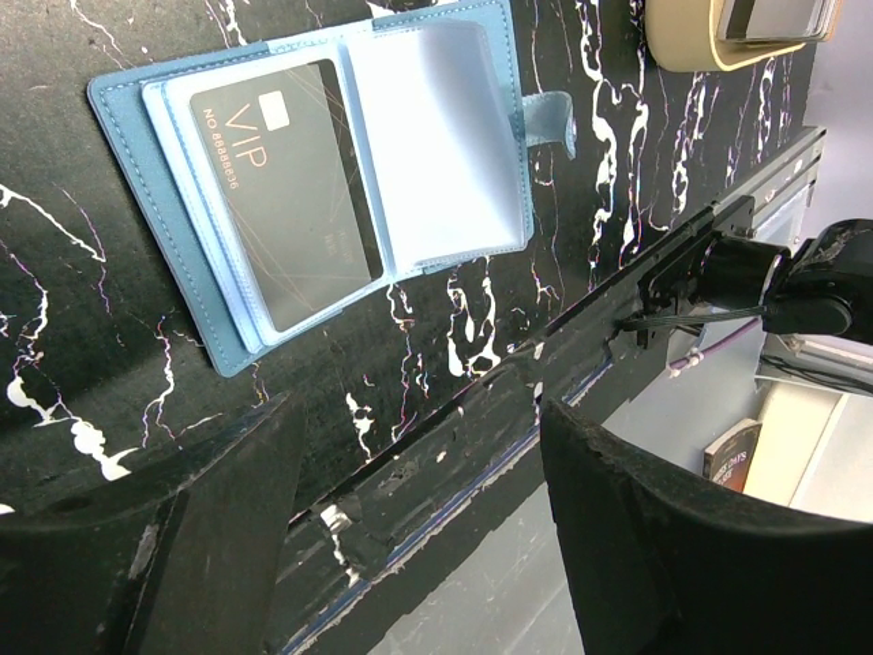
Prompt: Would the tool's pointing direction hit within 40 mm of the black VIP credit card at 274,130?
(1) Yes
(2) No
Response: (2) No

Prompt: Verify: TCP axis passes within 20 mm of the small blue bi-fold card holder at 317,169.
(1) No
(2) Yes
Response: (1) No

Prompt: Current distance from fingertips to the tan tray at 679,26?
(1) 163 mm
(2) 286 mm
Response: (2) 286 mm

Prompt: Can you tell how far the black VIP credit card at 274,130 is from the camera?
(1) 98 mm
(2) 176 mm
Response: (2) 176 mm

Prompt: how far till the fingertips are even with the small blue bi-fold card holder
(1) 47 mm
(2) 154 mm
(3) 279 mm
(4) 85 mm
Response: (4) 85 mm

